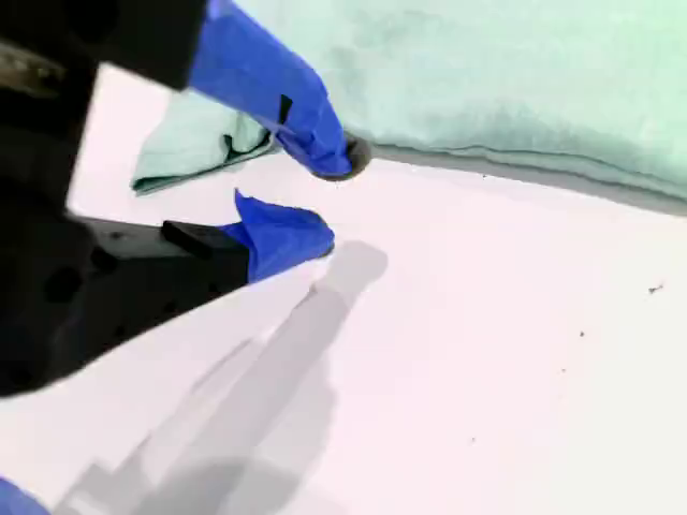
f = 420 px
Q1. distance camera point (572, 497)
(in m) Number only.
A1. 0.09

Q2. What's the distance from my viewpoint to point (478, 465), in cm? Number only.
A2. 10

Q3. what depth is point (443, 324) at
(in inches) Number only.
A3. 5

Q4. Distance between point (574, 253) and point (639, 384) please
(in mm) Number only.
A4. 38

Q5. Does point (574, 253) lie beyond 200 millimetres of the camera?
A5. nope

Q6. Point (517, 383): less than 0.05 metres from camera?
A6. nope

